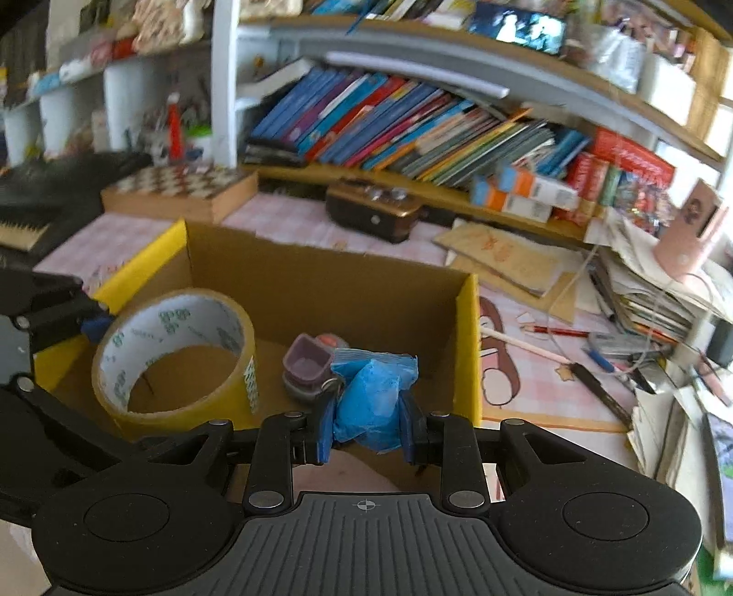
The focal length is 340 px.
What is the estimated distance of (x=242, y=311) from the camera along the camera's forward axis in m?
0.169

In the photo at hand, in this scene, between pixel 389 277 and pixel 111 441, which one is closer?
pixel 111 441

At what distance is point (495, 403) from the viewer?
0.967 feet

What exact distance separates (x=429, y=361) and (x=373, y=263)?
9.7 cm

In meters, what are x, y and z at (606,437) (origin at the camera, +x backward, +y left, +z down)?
(-0.268, -0.240, 0.121)

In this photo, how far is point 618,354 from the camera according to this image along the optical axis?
0.351 meters

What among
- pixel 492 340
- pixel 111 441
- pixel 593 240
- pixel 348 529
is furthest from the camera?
pixel 593 240

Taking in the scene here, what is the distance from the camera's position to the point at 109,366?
0.446 feet

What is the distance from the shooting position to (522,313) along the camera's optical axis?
1.305 ft

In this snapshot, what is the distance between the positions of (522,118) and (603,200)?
223 mm

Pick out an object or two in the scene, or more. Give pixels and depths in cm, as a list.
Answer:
- crumpled blue packet [374, 399]: 13.3 cm
- box [320, 284]: 26.0 cm

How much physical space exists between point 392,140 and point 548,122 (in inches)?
11.83

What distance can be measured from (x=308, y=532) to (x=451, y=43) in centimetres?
61.0

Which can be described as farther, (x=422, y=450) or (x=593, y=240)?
(x=593, y=240)

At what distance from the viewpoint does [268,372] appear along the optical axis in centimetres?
29.0

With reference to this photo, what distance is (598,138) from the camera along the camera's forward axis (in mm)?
474

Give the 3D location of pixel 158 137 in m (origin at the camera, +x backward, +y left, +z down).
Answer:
(-0.666, 0.536, -0.458)

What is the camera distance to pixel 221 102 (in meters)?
0.478
